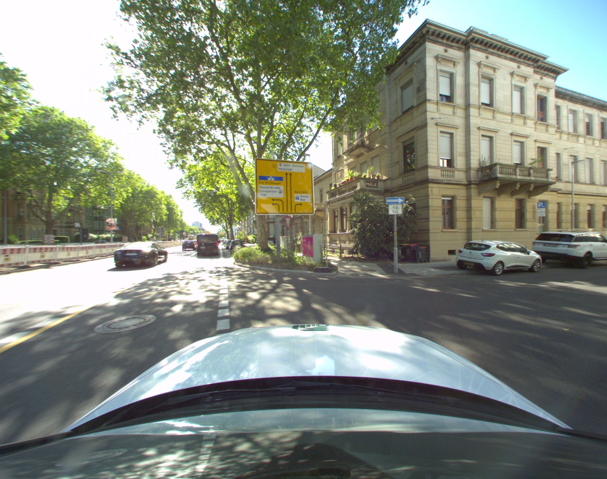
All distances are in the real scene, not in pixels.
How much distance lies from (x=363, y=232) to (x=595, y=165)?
75.4ft

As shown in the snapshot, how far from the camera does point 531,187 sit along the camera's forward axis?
46.4ft

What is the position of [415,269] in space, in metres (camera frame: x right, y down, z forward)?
(5.27, 1.50, 11.11)

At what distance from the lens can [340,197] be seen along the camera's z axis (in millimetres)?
18349

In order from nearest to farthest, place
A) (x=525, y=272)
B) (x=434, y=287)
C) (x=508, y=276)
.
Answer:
(x=434, y=287), (x=508, y=276), (x=525, y=272)

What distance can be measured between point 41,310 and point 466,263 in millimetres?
14064

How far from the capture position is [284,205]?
1298 cm

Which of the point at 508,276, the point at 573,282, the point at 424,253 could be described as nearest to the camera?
the point at 573,282

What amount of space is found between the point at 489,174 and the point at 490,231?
3.50 meters

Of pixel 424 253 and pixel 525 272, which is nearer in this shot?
pixel 525 272

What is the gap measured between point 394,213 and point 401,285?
3.89 m

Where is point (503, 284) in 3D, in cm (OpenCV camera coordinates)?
(653, 154, 758)

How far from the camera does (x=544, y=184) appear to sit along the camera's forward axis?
48.3 feet

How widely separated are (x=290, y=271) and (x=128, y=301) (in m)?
6.17

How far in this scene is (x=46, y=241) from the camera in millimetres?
35208

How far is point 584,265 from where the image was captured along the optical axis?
11.3 metres

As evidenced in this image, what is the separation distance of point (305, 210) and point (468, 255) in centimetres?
838

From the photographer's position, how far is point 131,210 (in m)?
62.1

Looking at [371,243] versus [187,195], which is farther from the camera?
[187,195]

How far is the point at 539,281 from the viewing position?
797cm

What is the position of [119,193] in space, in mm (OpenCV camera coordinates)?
(-32713, -7684, 39417)

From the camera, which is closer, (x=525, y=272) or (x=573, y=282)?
(x=573, y=282)

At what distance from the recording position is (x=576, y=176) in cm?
1880
